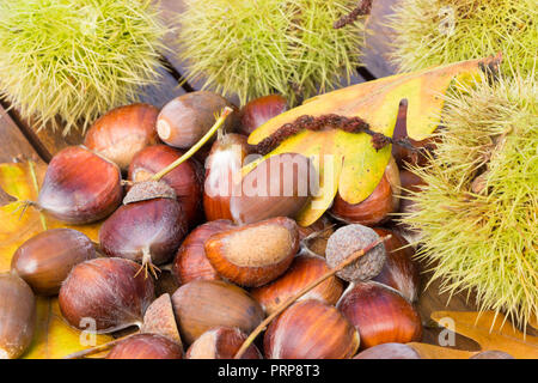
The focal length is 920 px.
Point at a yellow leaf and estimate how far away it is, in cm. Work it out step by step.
Pixel: (377, 115)
Edges: (248, 168), (499, 58)
Apparent size = sqrt((499 - 248)^2 + (168 - 58)^2) = 274 px
True size ≈ 8.8 cm
Depth = focal length * true size / apparent size = 920 * 8.8 / 274 = 29.5 cm
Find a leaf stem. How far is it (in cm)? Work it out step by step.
Pixel: (304, 292)
Edges: (234, 357), (390, 235)
Apparent size = sqrt((390 - 234)^2 + (357 - 235)^2) = 198 px
True size ≈ 5.6 cm
Depth = focal length * true size / apparent size = 920 * 5.6 / 198 = 26.0 cm
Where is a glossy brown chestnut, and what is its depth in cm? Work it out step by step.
Pixel: (105, 295)
Edges: (59, 299), (153, 290)
Apparent size = sqrt((153 - 59)^2 + (299 - 290)^2) = 94 px
True size ≈ 2.7 cm
Depth = focal length * true size / apparent size = 920 * 2.7 / 94 = 26.4 cm
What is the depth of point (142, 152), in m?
0.305
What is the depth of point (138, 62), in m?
0.326
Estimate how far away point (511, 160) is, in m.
0.249
